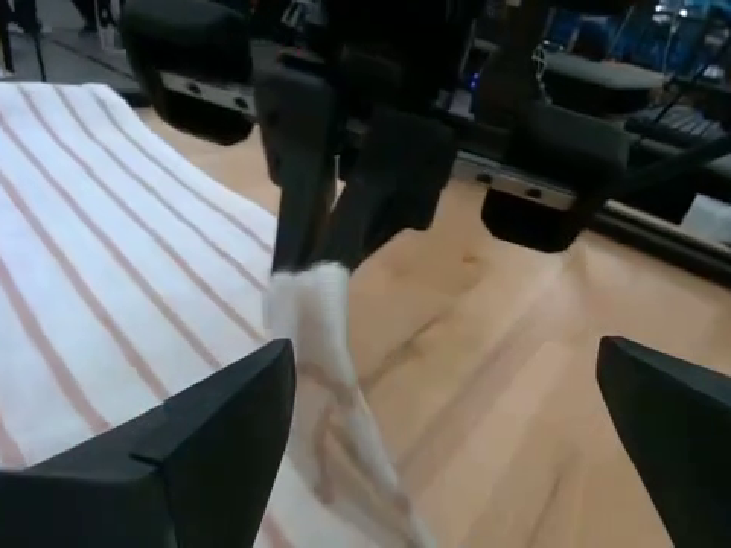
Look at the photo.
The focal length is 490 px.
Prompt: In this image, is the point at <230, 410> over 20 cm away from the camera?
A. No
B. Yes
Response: A

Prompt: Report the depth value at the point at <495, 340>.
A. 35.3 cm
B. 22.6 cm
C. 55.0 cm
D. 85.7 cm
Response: A

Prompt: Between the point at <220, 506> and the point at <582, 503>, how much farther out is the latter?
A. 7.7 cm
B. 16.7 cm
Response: B

